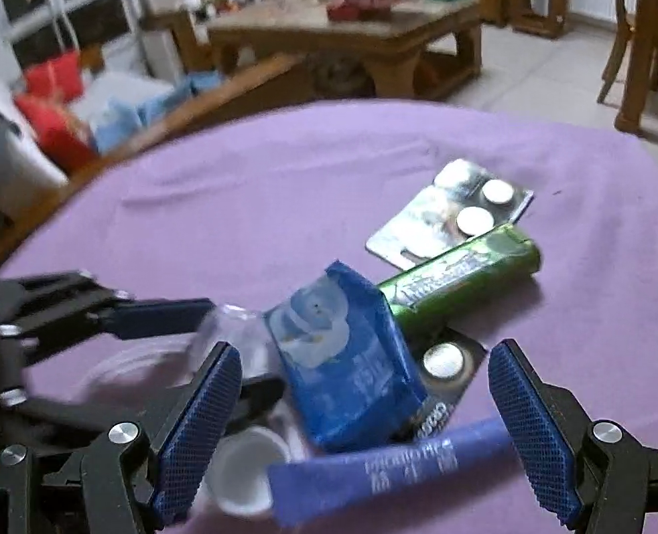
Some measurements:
**Do you have the blue pack in sight?**
yep

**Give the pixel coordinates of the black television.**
No black television in view, so I can't say.

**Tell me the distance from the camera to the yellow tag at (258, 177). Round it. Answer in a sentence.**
This image doesn't seem to have a yellow tag in it.

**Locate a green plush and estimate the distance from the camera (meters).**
No green plush in view, so I can't say.

**Point to a purple sachet, then give the depth in meters.**
(392, 469), 0.14 metres

